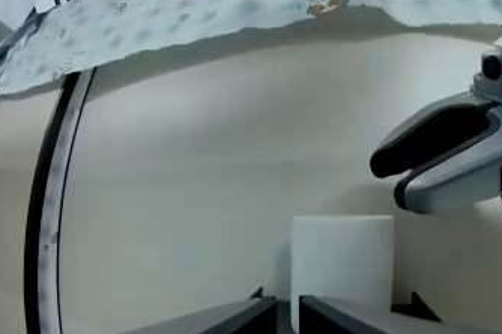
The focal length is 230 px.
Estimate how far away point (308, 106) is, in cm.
28.8
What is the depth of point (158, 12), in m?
0.37
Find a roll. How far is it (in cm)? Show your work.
Location: (341, 258)
Edge pixels: (290, 273), (393, 273)
Size in pixels = 393 - 290 = 103 px
Real size: about 8.6 cm
Distance = focal length * real size / size in pixels = 230 * 8.6 / 103 = 19.2 cm
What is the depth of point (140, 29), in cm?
35.9
